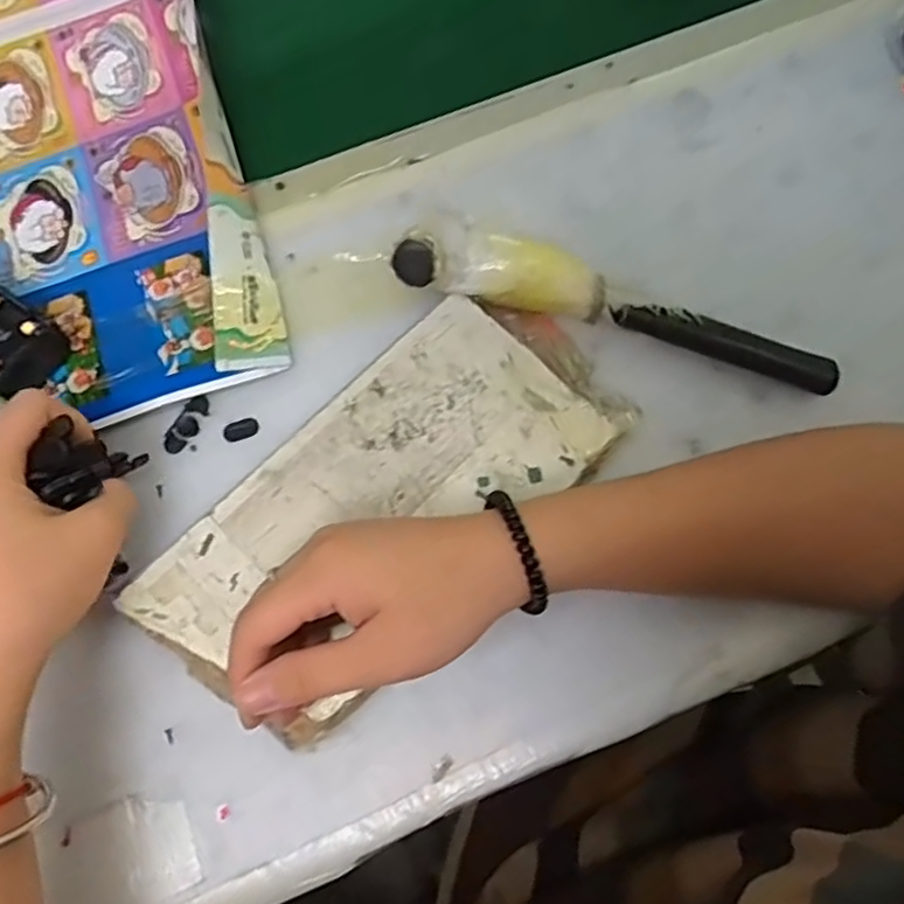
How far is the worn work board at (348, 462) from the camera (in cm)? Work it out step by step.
Edge pixels: (191, 674), (568, 337)
Actual size across the line of sight ≈ 24.0 cm
Size in the image = √((568 − 191)² + (674 − 337)²) = 506 px
Focal length ≈ 710 px
Depth = focal length × actual size / size in the image = 710 × 24.0 / 506 = 33.7 cm
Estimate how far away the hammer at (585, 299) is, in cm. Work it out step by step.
Edge pixels: (394, 247), (839, 368)
Actual size across the line of sight ≈ 22.4 cm
Size in the image = √((839 − 394)² + (368 − 247)²) = 461 px
Depth = focal length × actual size / size in the image = 710 × 22.4 / 461 = 34.5 cm
